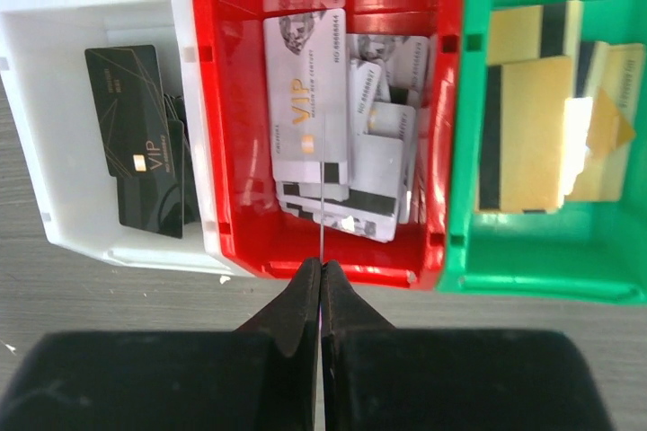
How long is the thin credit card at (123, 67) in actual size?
84 mm
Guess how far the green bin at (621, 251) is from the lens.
230 mm
